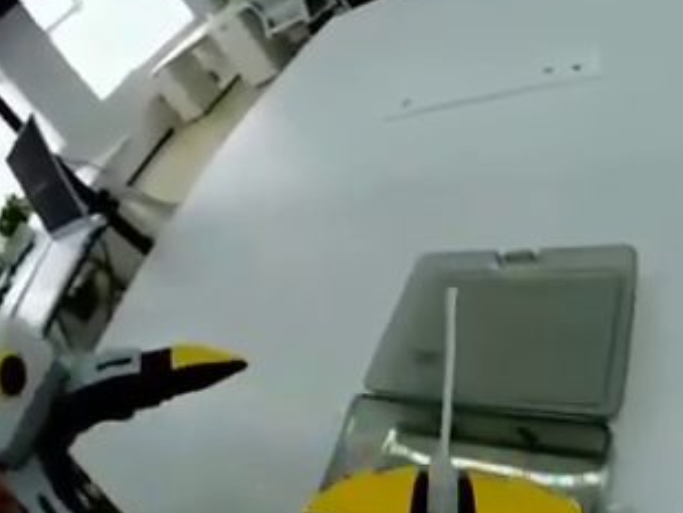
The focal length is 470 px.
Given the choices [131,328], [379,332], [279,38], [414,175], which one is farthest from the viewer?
[279,38]

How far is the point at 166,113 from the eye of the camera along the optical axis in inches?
192.13

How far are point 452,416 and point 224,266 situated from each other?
1.353 ft

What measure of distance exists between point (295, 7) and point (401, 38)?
2.894m

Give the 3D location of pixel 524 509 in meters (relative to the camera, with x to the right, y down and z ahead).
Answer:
(0.035, 0.052, 0.080)

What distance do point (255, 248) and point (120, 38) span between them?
202.80 inches

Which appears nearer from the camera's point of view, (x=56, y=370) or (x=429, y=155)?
(x=56, y=370)

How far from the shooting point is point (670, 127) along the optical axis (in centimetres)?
31.4

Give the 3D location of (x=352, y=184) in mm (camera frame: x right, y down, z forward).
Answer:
(12, -82, 536)

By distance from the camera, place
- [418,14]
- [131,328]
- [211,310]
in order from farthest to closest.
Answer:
1. [418,14]
2. [131,328]
3. [211,310]

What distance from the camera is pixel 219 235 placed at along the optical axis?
2.195 feet

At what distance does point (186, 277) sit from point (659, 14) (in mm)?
725

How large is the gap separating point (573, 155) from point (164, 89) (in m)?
4.928

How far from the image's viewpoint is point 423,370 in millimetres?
290

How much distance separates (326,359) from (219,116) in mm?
4228

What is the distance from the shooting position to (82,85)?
4.214 meters

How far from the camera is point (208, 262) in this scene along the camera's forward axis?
63.6 cm

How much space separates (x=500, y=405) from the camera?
231 millimetres

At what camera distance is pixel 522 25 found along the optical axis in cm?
57.0

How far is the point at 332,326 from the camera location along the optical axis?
0.409 metres

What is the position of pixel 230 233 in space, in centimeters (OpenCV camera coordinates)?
(-15.7, -3.2, 65.0)

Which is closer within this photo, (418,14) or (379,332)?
(379,332)

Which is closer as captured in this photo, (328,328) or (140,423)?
(328,328)
